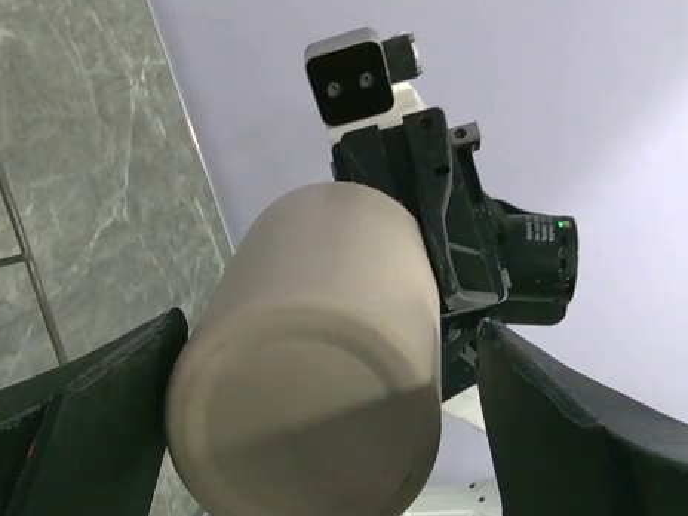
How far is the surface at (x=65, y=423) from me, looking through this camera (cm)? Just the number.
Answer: 9.0
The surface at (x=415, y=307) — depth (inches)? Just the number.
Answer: 5.2
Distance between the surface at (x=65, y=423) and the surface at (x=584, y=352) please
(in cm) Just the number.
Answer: 79.7
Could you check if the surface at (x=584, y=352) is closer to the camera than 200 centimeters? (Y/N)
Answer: Y.
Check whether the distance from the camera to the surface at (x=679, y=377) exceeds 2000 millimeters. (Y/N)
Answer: N.
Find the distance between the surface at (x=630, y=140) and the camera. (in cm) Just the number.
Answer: 68.9
